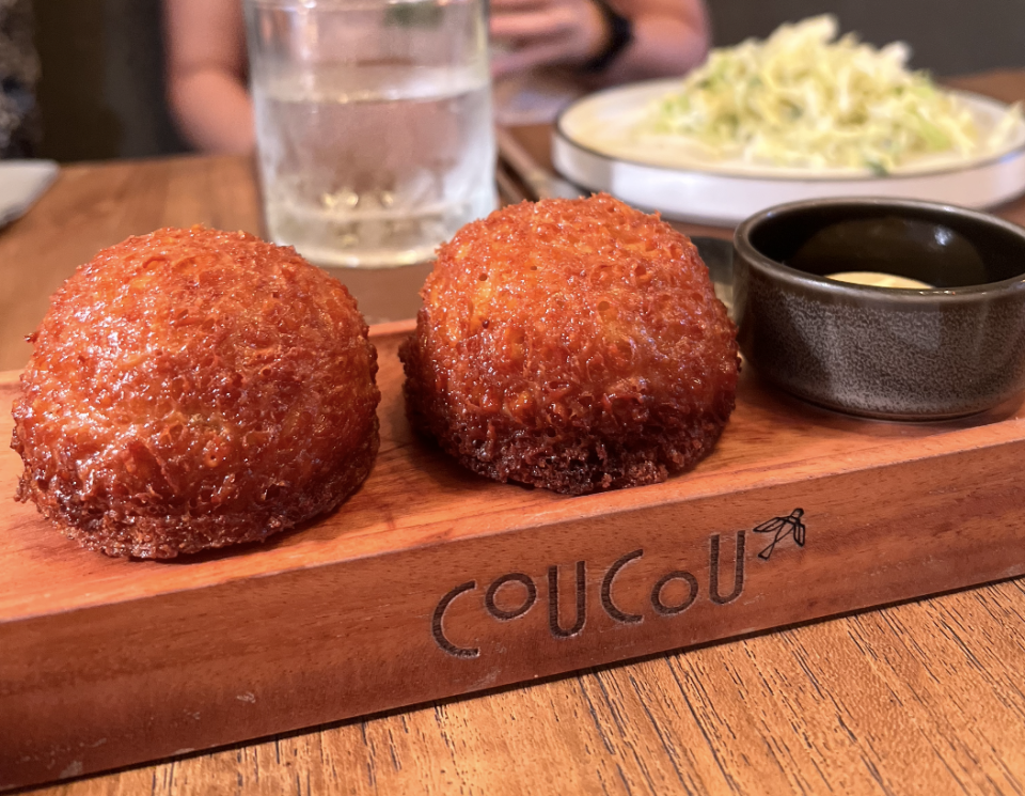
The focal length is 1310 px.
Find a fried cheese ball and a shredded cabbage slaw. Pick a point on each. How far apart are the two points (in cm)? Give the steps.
Fried cheese ball: at (194, 394), depth ~ 22.0 cm
Shredded cabbage slaw: at (817, 105), depth ~ 45.8 cm
Difference across the image ~ 19.0 cm
Depth difference = 45.8 - 22.0 = 23.8 cm
Straight-line distance = sqrt(difference across the image**2 + depth difference**2) = sqrt(19.0**2 + 23.8**2) = 30.5 cm
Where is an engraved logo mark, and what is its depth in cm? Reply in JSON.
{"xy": [616, 608], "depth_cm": 23.2}
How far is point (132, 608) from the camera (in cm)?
20.7
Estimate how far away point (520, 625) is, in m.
0.228
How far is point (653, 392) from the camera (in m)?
0.240
